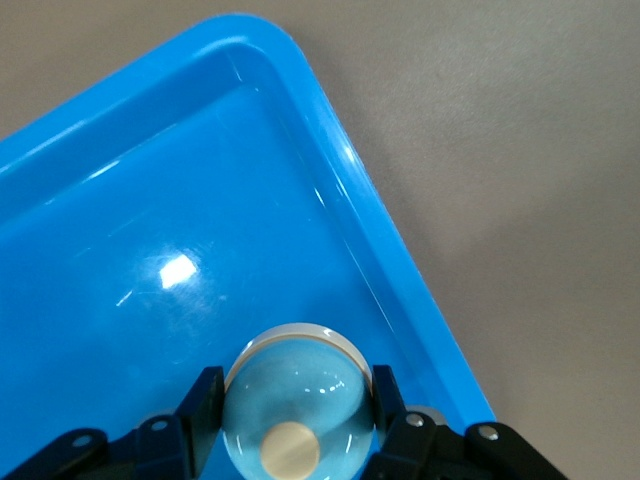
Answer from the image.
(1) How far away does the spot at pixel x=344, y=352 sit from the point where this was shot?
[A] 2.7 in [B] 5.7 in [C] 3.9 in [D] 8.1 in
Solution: B
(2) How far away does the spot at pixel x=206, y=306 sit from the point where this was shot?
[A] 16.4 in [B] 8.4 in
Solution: B
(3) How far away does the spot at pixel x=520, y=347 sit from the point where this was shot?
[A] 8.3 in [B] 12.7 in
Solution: A
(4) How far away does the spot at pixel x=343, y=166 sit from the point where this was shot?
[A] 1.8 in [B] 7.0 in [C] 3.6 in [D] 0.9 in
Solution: B
